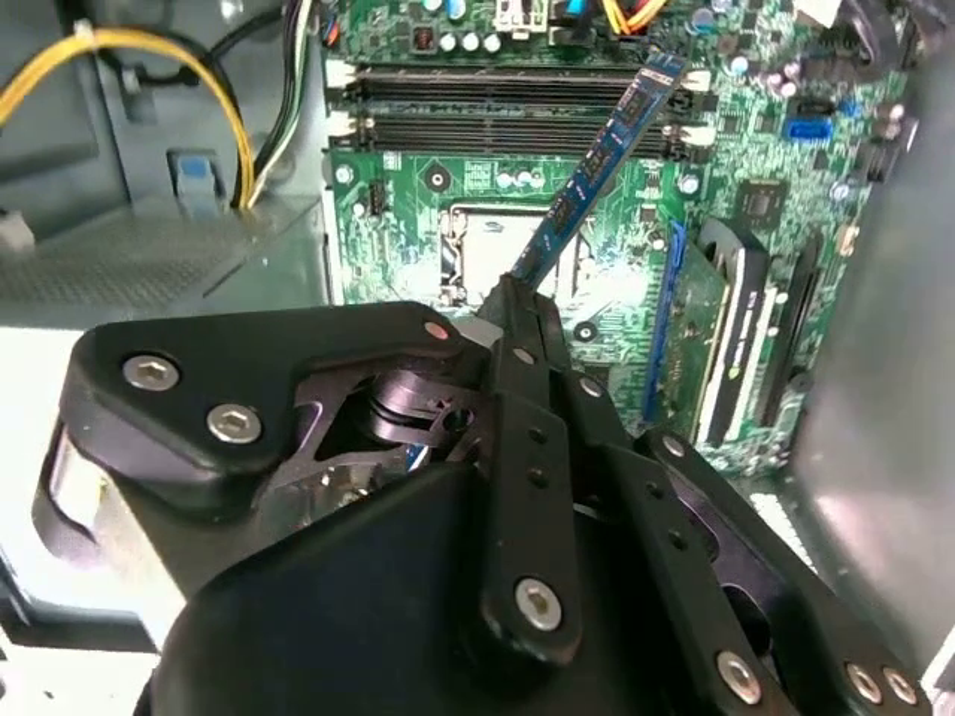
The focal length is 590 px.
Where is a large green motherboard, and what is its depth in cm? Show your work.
Pixel: (466, 120)
Opposite edges: (328, 71), (844, 271)
Size in pixels = √((844 − 328)² + (271 − 71)²) = 553 px
Physical size ≈ 24.9 cm
Distance = focal length × physical size / size in pixels = 590 × 24.9 / 553 = 26.6 cm
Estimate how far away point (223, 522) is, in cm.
7.1
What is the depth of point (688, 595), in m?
0.07
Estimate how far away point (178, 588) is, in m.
0.06
